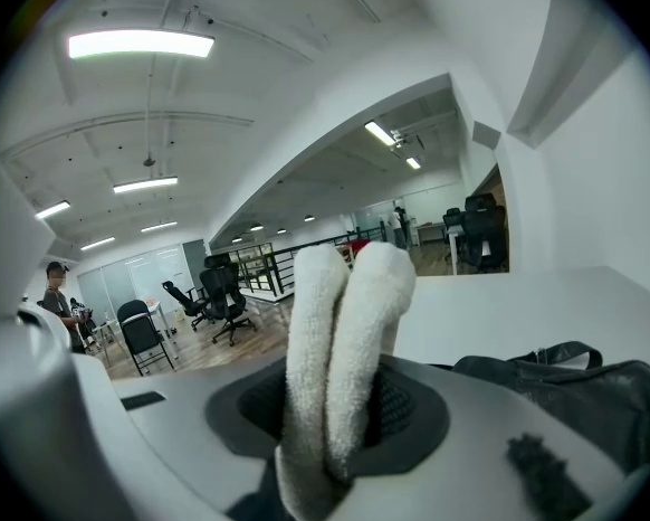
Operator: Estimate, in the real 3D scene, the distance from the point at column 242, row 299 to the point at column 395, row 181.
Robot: About 5.86 m.
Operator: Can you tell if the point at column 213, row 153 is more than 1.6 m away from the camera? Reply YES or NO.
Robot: YES.
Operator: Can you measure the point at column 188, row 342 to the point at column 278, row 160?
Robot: About 3.22 m.
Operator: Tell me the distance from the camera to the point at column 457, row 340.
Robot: About 0.25 m.
